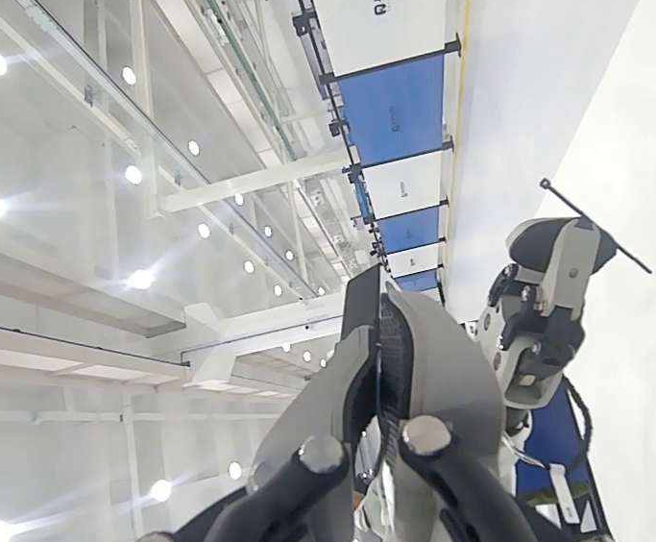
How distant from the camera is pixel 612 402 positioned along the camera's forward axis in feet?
1.99

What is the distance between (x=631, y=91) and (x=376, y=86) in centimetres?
409.1

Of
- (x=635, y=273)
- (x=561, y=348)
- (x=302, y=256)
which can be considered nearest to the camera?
(x=561, y=348)

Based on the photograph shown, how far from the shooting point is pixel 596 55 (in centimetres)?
181.1

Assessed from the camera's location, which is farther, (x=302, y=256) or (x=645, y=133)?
(x=302, y=256)

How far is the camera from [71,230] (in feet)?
16.42

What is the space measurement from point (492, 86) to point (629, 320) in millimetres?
3191

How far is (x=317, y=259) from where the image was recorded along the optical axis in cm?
767.1

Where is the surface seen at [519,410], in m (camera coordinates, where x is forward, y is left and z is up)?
(0.299, -0.136, -0.097)

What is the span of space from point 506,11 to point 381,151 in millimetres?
2417

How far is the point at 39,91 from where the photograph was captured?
497.4 cm

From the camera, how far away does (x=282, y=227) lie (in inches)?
290.74

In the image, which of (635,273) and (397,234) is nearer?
(635,273)

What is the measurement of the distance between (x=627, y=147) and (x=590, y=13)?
1.75m

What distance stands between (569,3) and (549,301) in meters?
2.23

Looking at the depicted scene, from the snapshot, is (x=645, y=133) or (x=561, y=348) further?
(x=645, y=133)

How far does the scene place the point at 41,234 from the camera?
475.4cm

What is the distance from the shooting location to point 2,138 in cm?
460.6

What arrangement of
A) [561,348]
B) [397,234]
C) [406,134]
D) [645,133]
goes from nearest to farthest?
[561,348] < [645,133] < [406,134] < [397,234]

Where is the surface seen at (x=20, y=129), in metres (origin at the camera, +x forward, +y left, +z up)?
(4.763, 2.958, 1.373)

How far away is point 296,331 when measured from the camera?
613.9cm

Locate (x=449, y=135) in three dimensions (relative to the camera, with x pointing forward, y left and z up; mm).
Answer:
(4962, -1356, 1409)

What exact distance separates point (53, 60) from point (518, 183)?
4.66 meters
